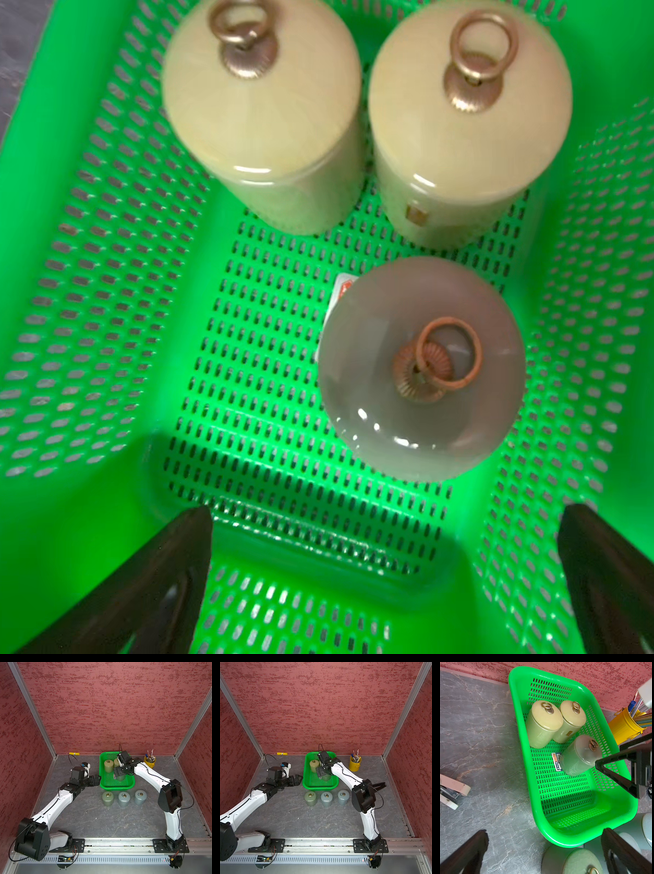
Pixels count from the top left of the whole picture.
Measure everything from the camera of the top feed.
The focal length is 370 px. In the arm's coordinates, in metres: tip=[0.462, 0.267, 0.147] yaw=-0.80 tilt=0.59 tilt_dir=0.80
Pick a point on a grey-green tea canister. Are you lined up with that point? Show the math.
Grey-green tea canister: at (420, 367)
Spot straight below the gripper: (382, 477)
Offset right in the picture ≈ 0.014 m
Offset up in the picture ≈ 0.040 m
Picture right, in the arm's axes = (cos(yaw), sin(yaw)) = (cos(-0.80), sin(-0.80)) = (0.697, -0.717)
Picture up, in the arm's axes = (-sin(yaw), cos(yaw)) = (0.717, 0.697)
Move = offset right * picture right + offset up * picture up = 0.014 * (0.697, -0.717) + 0.040 * (0.717, 0.697) = (0.038, 0.018) m
Target = tip + move = (0.462, 0.267) + (0.038, 0.018) = (0.500, 0.285) m
Length of the move = sqrt(0.038^2 + 0.018^2) = 0.042 m
Lined up (within 0.02 m)? 0.042 >= 0.02, so no
